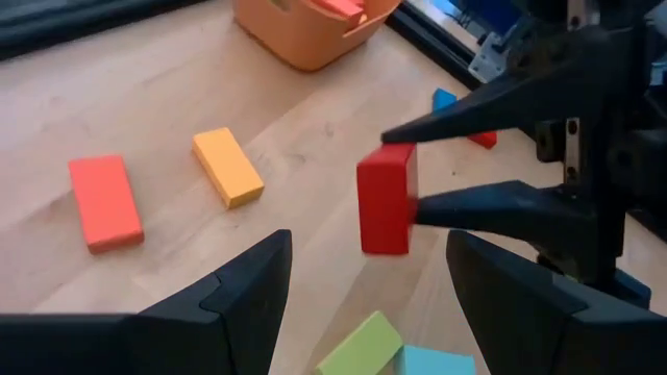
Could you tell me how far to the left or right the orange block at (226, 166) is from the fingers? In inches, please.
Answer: About 3.7 inches to the left, I think.
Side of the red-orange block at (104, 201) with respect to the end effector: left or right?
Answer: The red-orange block at (104, 201)? left.
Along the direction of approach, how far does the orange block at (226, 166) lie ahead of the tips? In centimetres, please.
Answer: That'd be 14.8 centimetres.
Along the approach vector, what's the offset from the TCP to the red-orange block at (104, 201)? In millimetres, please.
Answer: Approx. 93 millimetres.
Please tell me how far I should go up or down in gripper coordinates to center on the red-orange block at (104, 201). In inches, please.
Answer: Shift 0.8 inches down.
